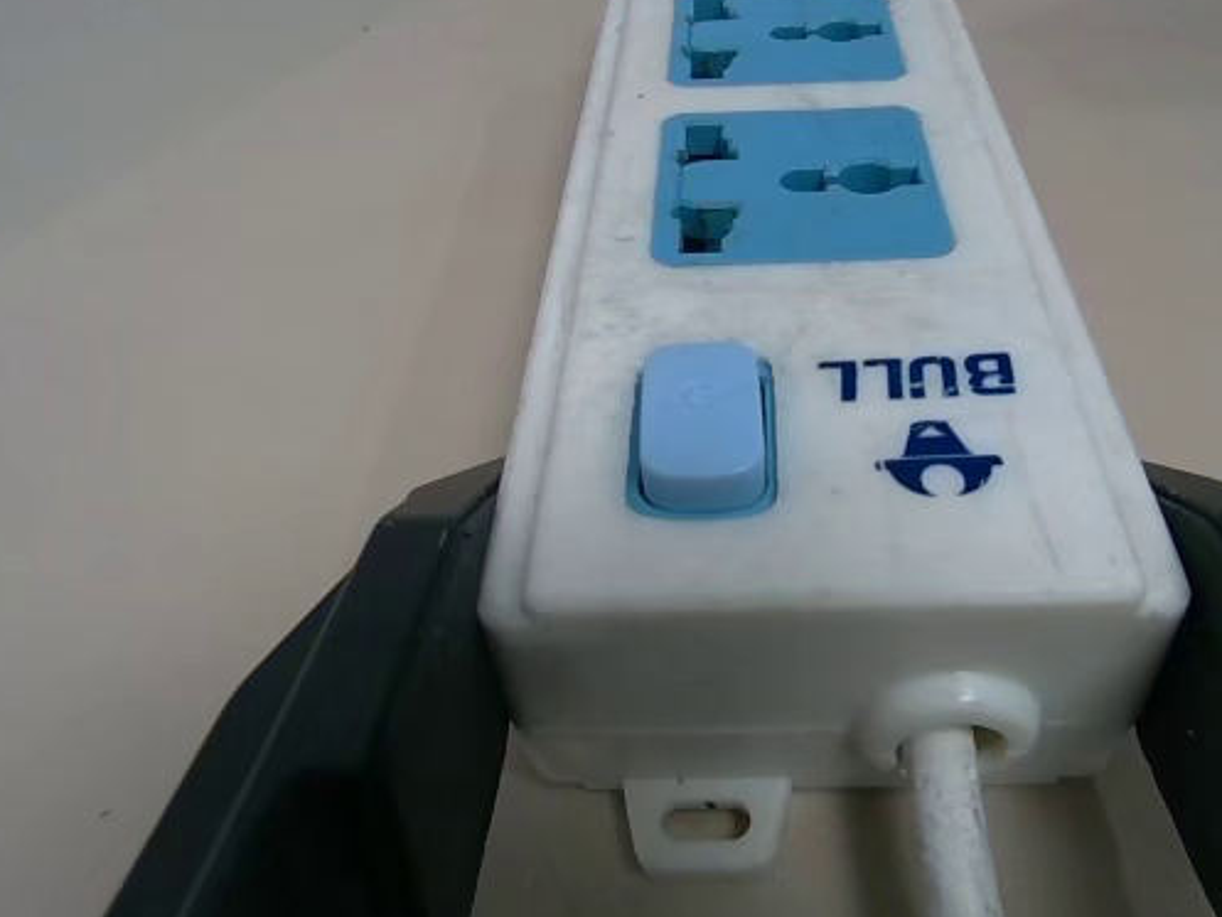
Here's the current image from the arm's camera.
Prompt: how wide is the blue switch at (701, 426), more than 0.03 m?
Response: No

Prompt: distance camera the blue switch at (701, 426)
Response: Around 0.080 m

